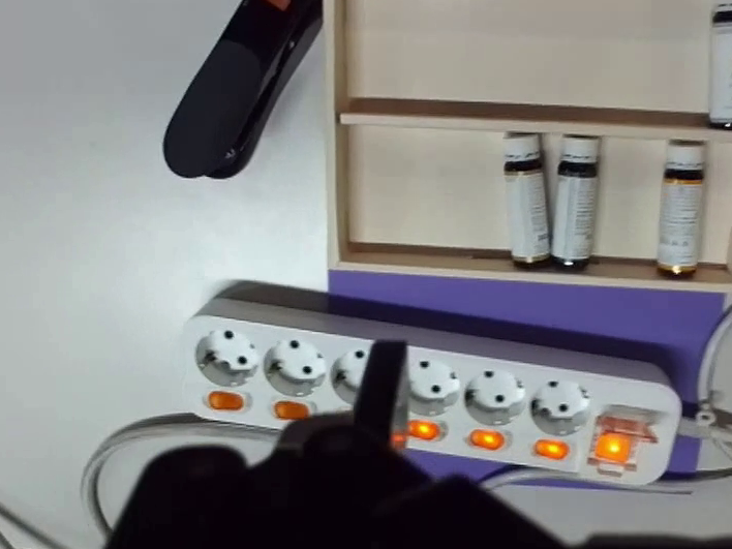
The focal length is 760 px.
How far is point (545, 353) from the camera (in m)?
0.49
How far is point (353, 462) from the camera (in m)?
0.11
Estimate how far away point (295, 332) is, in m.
0.46
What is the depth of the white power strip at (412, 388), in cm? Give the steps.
Real size ≈ 31.2 cm
Opposite edges: (182, 352), (676, 430)
Size in pixels = √((676 − 182)² + (430 − 352)²) = 500 px
Depth = focal length × real size ÷ size in pixels = 760 × 31.2 ÷ 500 = 47.4 cm
